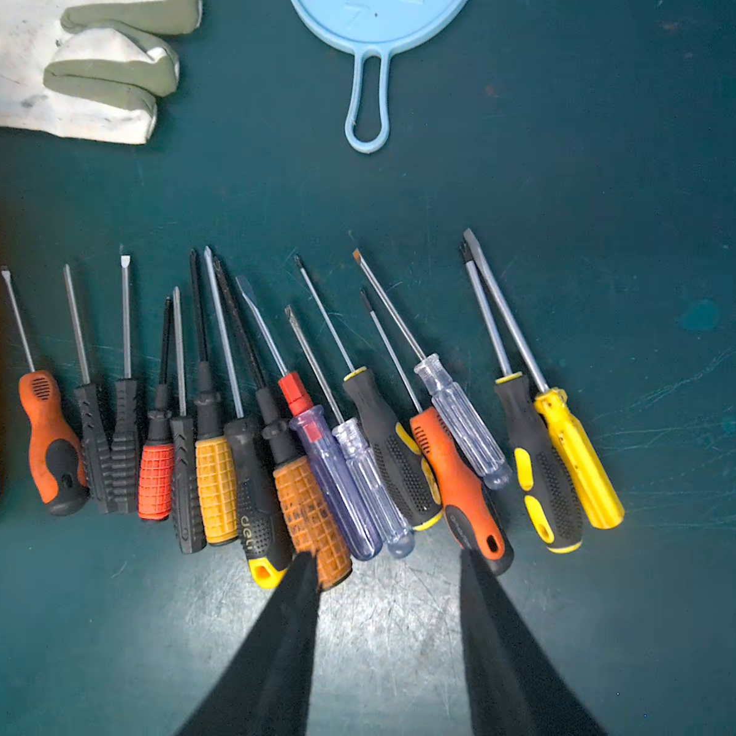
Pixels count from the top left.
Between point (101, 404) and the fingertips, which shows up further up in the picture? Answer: Point (101, 404)
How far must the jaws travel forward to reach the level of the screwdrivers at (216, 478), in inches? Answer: 4.5 inches
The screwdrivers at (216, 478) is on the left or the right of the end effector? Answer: Left
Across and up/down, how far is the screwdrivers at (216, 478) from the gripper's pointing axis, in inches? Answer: Left by 3.6 inches, then down by 2.8 inches
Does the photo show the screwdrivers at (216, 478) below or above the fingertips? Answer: Above
